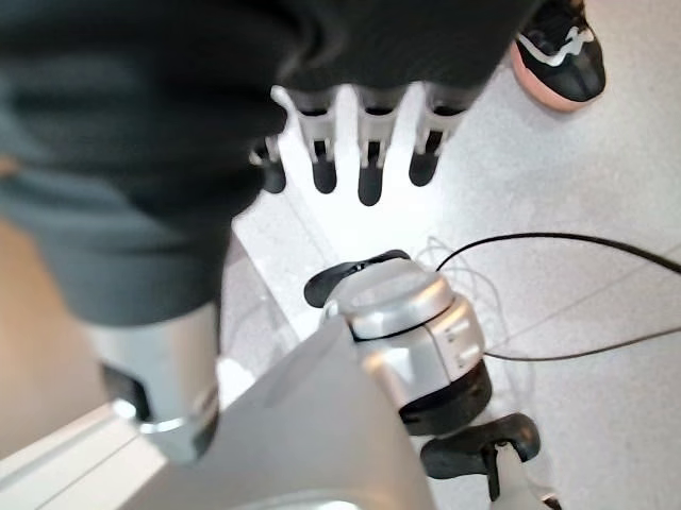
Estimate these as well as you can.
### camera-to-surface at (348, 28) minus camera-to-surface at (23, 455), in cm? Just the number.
-34

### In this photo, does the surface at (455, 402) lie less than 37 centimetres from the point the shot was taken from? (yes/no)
yes

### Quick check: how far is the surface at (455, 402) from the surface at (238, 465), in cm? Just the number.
16

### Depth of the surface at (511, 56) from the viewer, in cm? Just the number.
53

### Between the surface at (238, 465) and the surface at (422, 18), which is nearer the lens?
surface at (422, 18)

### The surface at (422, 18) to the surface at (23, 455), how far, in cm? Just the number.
58

